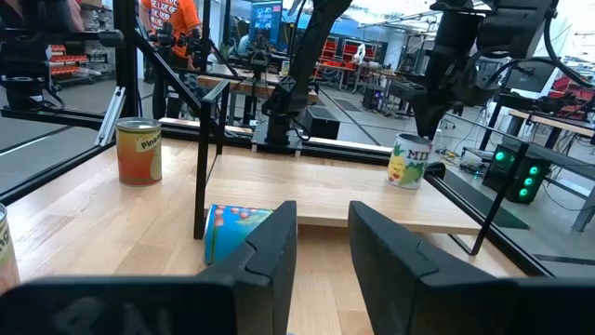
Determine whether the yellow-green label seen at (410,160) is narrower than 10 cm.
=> Yes.
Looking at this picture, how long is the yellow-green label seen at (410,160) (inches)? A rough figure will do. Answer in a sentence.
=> The longest side of the yellow-green label seen at (410,160) is approximately 4 in.
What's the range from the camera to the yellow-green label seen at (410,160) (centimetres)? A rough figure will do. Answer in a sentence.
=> The z-distance from the camera to the yellow-green label seen at (410,160) is 52 cm.
